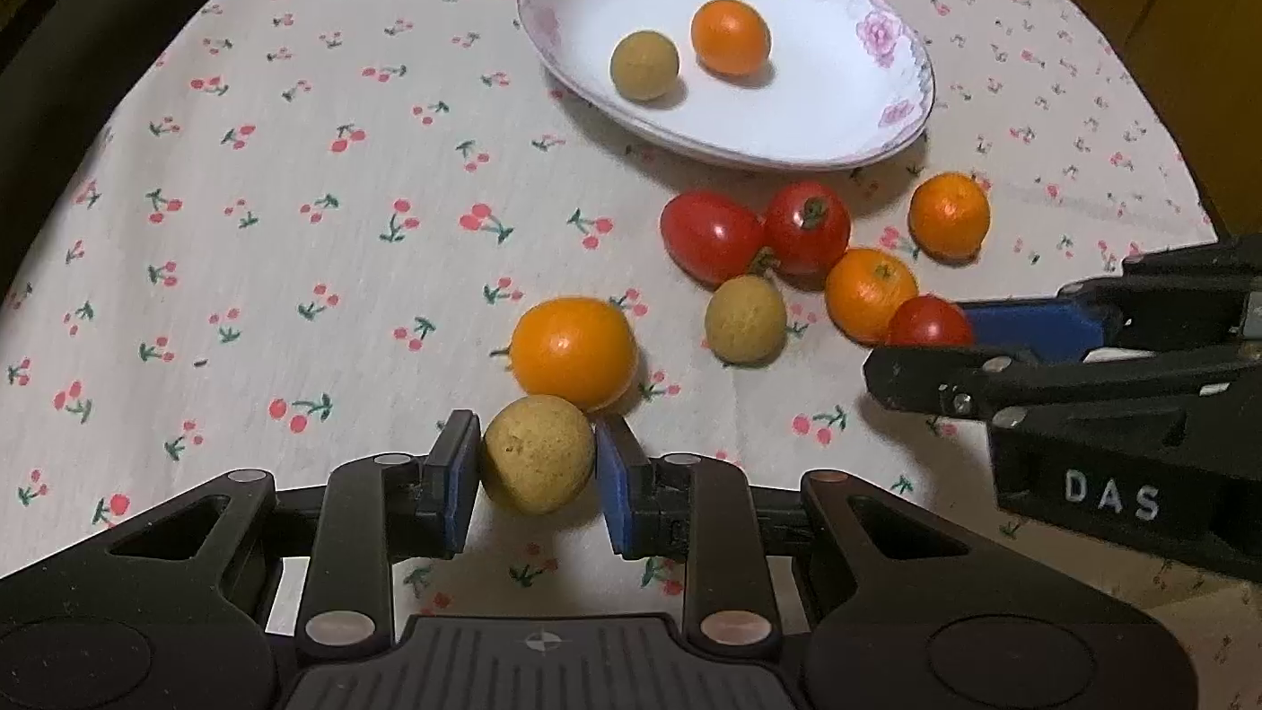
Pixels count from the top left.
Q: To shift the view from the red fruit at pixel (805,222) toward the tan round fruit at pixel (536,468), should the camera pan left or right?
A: left
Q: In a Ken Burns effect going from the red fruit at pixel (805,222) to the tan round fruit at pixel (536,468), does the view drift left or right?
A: left
